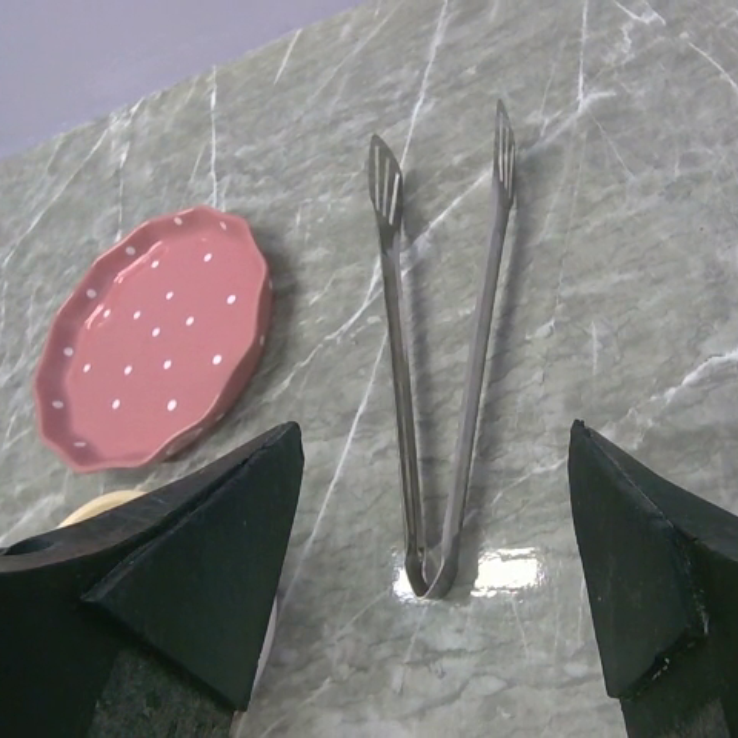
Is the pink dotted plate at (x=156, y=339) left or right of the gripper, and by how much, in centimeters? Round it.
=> 20 cm left to line up with the pink dotted plate at (x=156, y=339).
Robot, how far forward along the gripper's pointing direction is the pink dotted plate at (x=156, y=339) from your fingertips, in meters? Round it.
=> Something like 0.20 m.
